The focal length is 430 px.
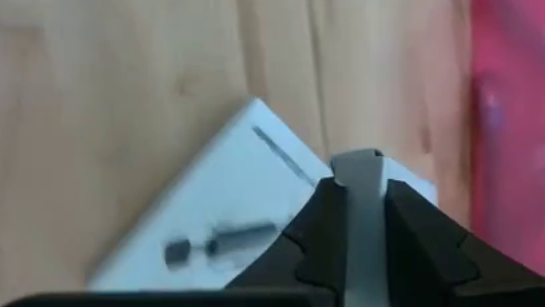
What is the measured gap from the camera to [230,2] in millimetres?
225

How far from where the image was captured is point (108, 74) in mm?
204

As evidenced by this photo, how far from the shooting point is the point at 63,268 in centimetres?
20.4

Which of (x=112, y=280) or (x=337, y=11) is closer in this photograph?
(x=112, y=280)

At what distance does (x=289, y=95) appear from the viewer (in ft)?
0.799

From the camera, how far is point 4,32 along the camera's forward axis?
18.7 centimetres

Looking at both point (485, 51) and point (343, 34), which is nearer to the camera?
point (343, 34)

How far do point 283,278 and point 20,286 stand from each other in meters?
0.176

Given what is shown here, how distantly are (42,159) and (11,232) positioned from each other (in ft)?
0.104

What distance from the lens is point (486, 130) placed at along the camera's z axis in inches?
11.87

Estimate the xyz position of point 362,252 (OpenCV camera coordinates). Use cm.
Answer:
(2.0, 2.2, 9.6)

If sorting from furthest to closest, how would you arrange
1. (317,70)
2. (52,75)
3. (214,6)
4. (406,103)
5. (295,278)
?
(406,103) → (317,70) → (214,6) → (52,75) → (295,278)

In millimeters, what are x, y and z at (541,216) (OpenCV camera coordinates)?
(204, 49, 308)

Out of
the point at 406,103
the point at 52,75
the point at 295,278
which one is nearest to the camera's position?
the point at 295,278

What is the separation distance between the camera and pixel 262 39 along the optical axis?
0.234 meters

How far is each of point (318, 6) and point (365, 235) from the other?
0.183 metres

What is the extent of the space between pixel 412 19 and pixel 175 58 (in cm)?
15.9

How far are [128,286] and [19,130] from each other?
82 millimetres

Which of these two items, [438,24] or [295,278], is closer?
[295,278]

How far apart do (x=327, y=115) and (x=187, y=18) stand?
9.5 centimetres

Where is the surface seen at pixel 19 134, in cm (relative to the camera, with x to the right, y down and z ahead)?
(-10.3, -0.8, 19.2)

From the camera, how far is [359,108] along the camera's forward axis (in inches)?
10.44

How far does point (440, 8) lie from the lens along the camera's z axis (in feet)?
0.943
